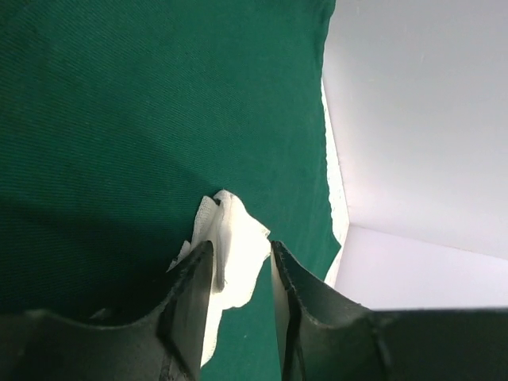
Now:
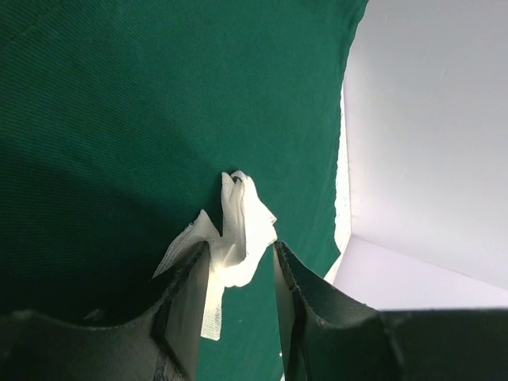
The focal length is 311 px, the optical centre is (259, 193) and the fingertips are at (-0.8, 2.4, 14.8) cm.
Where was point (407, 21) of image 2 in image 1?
[380, 9]
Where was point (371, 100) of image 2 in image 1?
[353, 92]
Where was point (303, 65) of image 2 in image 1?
[277, 69]
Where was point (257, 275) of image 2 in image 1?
[256, 292]
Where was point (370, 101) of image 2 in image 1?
[352, 94]
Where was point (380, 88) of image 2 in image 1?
[361, 79]
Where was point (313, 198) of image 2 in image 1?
[306, 199]
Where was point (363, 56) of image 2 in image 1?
[340, 49]
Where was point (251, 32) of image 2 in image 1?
[215, 45]
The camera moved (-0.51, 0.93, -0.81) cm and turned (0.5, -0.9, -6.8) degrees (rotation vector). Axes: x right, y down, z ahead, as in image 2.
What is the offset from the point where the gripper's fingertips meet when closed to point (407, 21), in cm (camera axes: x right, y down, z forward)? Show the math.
Match in image 1: (380, 9)
Lens distortion: small
With the camera's turn undone = (380, 9) rotated by (-0.5, 0.9, 6.8) degrees = (406, 27)
Disparity in y = 27 - 21 = 6 px, too small to triangulate
Estimated depth ≈ 22.5 cm
Right of the camera ≈ 10.9 cm
Down from the camera ≈ -12.7 cm
From the fingertips = (right, down, depth) - fingertips = (10.9, -12.7, 22.5) - (-0.8, 2.4, 14.8) = (11.7, -15.1, 7.7) cm
Between the fingers? no
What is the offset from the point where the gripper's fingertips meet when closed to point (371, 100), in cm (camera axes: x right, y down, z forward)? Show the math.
Match in image 1: (353, 92)
Lens distortion: small
With the camera's turn undone = (353, 92) rotated by (-0.5, 0.9, 6.8) degrees = (369, 107)
Disparity in y = 107 - 100 = 7 px, too small to triangulate
Estimated depth ≈ 32.8 cm
Right of the camera ≈ 12.0 cm
Down from the camera ≈ -9.9 cm
From the fingertips = (right, down, depth) - fingertips = (12.0, -9.9, 32.8) - (-0.8, 2.4, 14.8) = (12.8, -12.3, 18.0) cm
Between the fingers? no
